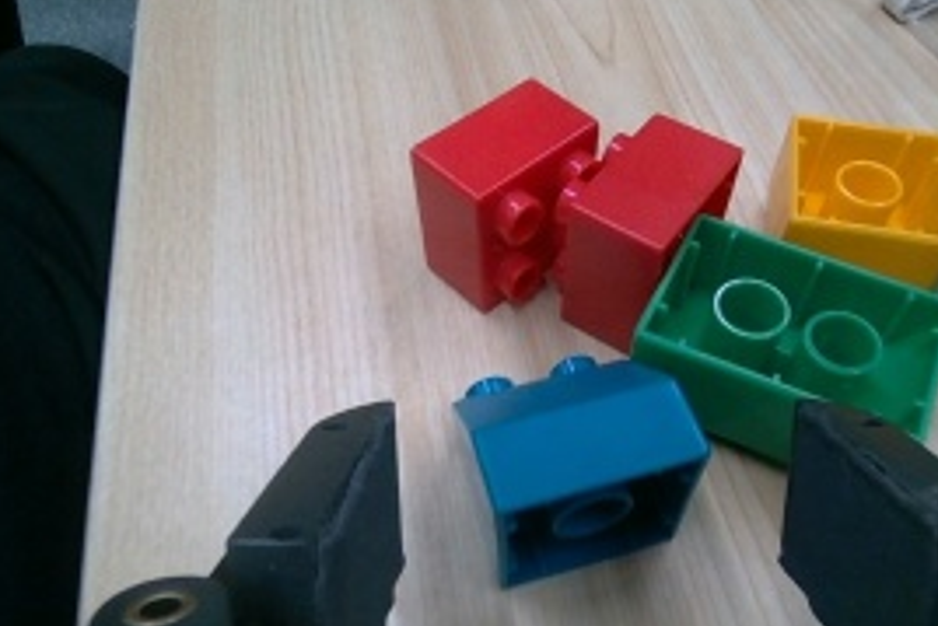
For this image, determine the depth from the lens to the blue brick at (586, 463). 107 millimeters.
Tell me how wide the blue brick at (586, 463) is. 32 millimeters.
